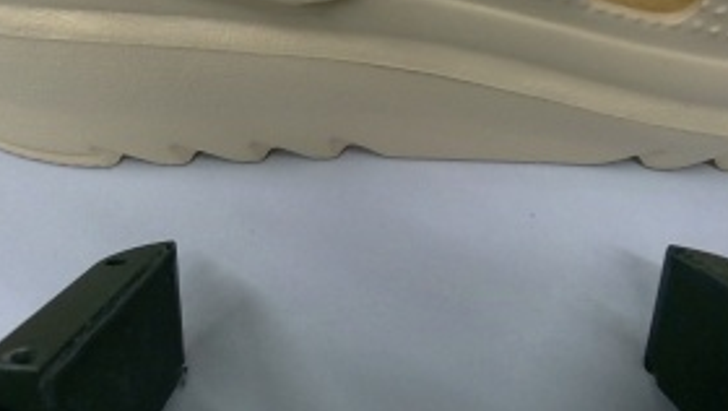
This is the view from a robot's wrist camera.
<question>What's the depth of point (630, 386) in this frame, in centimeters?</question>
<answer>10.2</answer>
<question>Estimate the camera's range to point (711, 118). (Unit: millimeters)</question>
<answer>117</answer>
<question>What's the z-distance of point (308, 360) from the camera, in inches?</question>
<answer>4.2</answer>
